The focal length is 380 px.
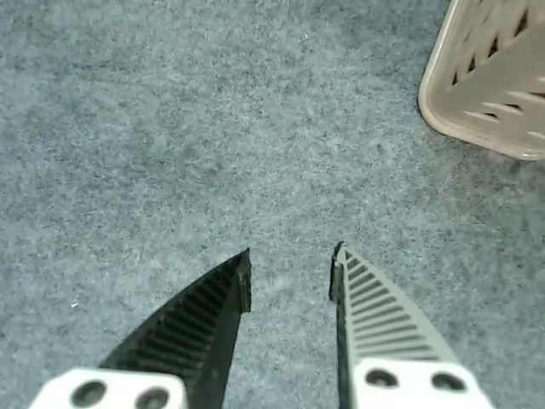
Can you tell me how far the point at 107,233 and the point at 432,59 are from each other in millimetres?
177

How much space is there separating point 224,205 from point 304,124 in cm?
5.5

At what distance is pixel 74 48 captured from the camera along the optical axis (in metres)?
0.191

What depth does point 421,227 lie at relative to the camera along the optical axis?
182 mm

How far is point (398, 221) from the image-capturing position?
18.3 cm

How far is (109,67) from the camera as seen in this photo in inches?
7.47

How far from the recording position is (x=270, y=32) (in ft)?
0.606

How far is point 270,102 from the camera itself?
0.607ft

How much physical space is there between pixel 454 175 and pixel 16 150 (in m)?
0.214

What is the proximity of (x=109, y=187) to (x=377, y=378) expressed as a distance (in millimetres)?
159

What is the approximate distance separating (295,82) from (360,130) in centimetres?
3.9

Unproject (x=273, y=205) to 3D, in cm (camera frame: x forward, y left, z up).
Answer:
(18.6, -0.1, -0.1)

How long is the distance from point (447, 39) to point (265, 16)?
0.086m

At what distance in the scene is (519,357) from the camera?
0.180 metres

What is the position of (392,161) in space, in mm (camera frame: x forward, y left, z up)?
(182, -57, 20)

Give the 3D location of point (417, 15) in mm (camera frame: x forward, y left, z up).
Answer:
(181, -68, 88)

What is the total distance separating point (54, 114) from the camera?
0.192 m

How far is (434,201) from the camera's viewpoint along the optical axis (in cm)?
18.1
